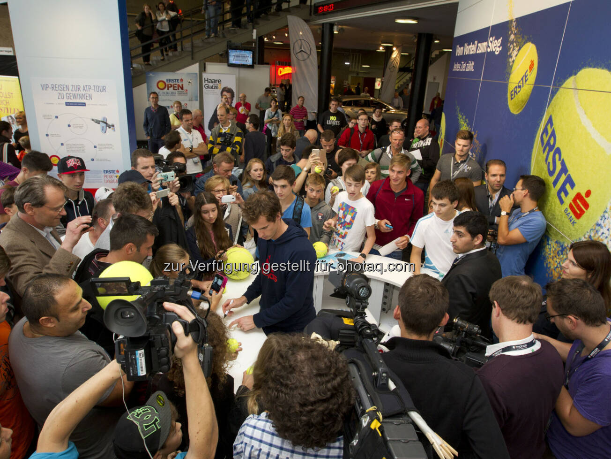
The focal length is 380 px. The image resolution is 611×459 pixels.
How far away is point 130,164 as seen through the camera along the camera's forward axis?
5263mm

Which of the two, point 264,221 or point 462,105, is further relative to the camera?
point 462,105

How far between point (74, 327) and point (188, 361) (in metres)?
0.69

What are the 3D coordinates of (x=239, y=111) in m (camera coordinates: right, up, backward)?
(-1.65, 2.91, -9.34)

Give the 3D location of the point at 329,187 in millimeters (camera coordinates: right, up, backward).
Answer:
(283, 496, -4485)

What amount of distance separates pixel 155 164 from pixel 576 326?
3.73m

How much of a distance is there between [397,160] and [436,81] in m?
14.8

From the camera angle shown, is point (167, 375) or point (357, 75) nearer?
point (167, 375)

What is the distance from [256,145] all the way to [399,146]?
95.5 inches

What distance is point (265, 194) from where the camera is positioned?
2387 millimetres

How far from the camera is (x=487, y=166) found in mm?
4086

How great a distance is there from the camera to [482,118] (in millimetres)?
5022

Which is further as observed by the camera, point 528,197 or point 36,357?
point 528,197

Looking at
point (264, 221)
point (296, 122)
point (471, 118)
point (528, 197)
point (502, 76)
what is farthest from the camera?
point (296, 122)

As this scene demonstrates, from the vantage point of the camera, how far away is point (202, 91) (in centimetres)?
1036

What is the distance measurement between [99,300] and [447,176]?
4.34 m

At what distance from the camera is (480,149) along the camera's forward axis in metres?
4.95

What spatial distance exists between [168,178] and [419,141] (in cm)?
412

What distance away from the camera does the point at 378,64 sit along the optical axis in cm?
2386

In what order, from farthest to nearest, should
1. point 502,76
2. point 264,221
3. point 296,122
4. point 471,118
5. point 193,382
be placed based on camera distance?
point 296,122 → point 471,118 → point 502,76 → point 264,221 → point 193,382

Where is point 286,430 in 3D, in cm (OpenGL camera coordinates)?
(-6, -64, -121)

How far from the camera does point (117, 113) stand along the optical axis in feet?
16.3

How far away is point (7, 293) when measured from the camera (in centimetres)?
228
